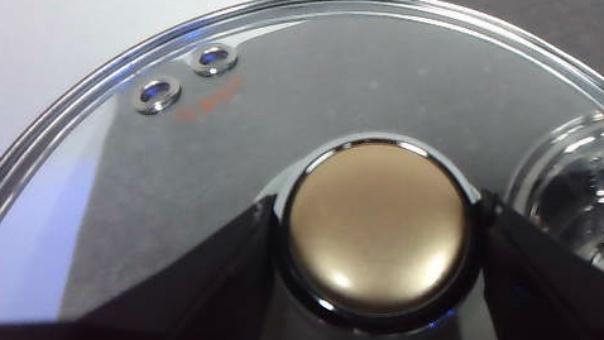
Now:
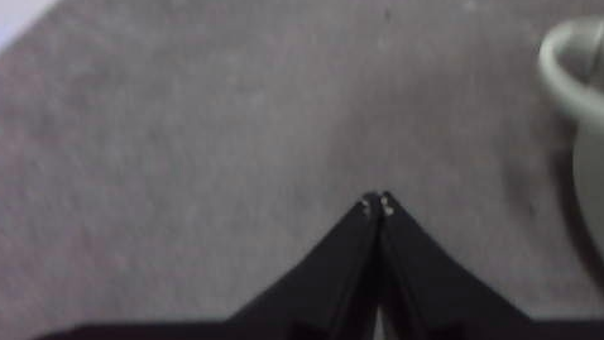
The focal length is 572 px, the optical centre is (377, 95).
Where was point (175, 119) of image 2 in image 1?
hidden
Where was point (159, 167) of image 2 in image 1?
out of view
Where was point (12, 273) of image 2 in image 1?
out of view
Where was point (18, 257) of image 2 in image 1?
out of view
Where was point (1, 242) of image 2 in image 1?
out of view
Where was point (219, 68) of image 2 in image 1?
hidden
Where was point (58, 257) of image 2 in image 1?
out of view
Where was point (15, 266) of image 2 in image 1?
out of view
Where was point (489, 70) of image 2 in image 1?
hidden
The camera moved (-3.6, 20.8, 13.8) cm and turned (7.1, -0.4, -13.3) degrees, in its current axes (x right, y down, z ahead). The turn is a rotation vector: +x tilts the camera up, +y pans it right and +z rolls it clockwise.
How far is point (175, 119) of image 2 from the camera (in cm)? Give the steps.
Match in image 1: hidden, so can't triangulate
Estimated depth ≈ 39.9 cm
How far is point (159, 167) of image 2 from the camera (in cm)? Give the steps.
Match in image 1: out of view, so can't triangulate
Estimated depth ≈ 35.7 cm
